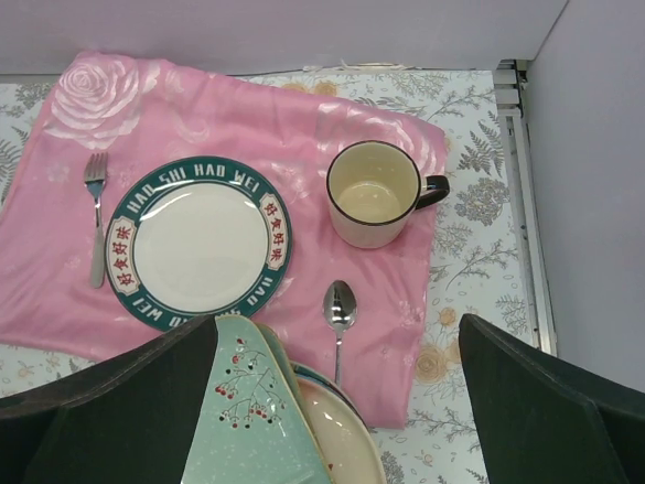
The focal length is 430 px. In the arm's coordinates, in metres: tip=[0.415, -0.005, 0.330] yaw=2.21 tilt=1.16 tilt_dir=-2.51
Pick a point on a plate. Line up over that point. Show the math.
Plate: pixel (199, 234)
Where the gripper would land: (338, 372)
Offset right in the image ≈ -0.153 m
Offset up in the image ≈ 0.148 m
Image right, in the arm's axes = (cos(yaw), sin(yaw)) = (cos(2.21), sin(2.21)) = (-0.597, 0.803)
Image up, in the arm's axes = (-sin(yaw), cos(yaw)) = (-0.803, -0.597)
Move = offset right × image right + offset up × image up = -0.153 × (-0.597, 0.803) + 0.148 × (-0.803, -0.597) = (-0.028, -0.211) m
Target = tip + move = (0.415, -0.005) + (-0.028, -0.211) = (0.387, -0.216) m
Distance to move = √((-0.028)² + (-0.211)²) = 0.213 m
Lined up already (within 0.02 m)? 0.213 ≥ 0.02, so no
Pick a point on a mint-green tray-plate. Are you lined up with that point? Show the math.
Mint-green tray-plate: pixel (255, 474)
Where the gripper would land: (338, 372)
Offset right in the image ≈ -0.067 m
Offset up in the image ≈ -0.085 m
Image right, in the arm's axes = (cos(yaw), sin(yaw)) = (cos(2.21), sin(2.21)) = (-0.597, 0.803)
Image up, in the arm's axes = (-sin(yaw), cos(yaw)) = (-0.803, -0.597)
Move = offset right × image right + offset up × image up = -0.067 × (-0.597, 0.803) + (-0.085) × (-0.803, -0.597) = (0.108, -0.003) m
Target = tip + move = (0.415, -0.005) + (0.108, -0.003) = (0.523, -0.008) m
Distance to move = √(0.108² + (-0.003)²) = 0.108 m
Lined up (within 0.02 m)? 0.108 ≥ 0.02, so no
